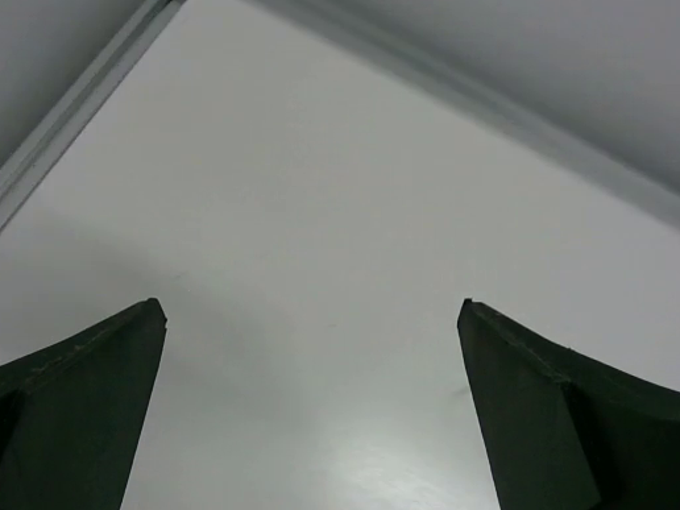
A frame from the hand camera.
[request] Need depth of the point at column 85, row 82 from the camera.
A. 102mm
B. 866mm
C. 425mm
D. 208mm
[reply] C
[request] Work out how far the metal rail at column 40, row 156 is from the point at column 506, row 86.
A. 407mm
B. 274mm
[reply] A
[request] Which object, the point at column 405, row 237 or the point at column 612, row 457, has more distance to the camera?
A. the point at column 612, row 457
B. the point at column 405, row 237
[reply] B
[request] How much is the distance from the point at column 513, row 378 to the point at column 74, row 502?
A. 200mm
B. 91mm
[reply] B
